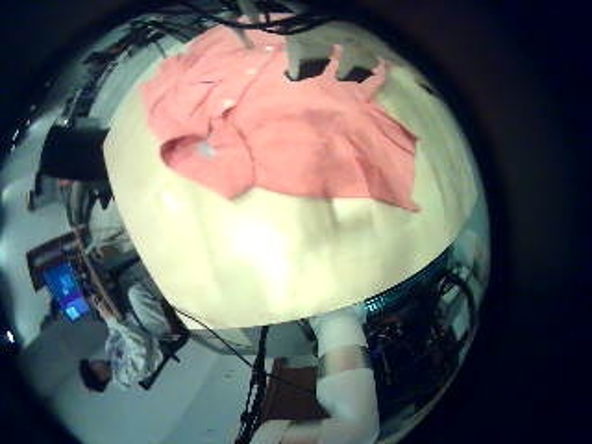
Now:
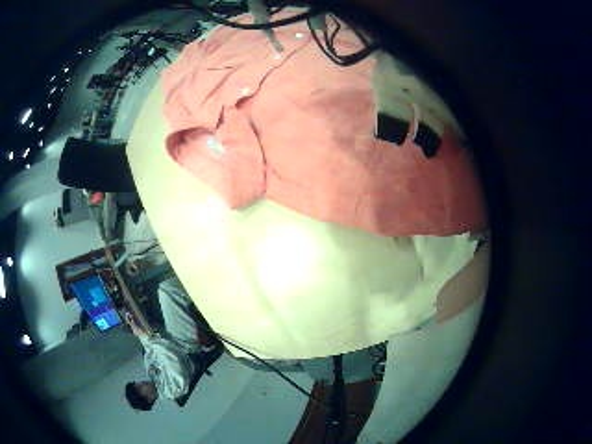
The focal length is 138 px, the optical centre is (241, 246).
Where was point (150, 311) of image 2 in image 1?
[118, 297]
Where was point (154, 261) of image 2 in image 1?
[121, 248]
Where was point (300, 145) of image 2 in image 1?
[224, 184]
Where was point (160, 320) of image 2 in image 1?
[126, 305]
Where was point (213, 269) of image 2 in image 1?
[171, 258]
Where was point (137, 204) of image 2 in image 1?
[109, 192]
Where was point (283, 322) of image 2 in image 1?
[218, 298]
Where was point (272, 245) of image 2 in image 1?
[207, 244]
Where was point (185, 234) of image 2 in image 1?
[151, 230]
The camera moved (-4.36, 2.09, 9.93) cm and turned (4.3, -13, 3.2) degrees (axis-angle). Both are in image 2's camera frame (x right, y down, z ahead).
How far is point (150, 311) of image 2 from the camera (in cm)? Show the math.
In image 1: (118, 297)
Lens distortion: too large to triangulate
Depth by eye ≈ 95.6 cm
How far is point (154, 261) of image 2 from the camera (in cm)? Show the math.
In image 1: (121, 248)
Lens distortion: too large to triangulate
Depth by eye ≈ 204.9 cm
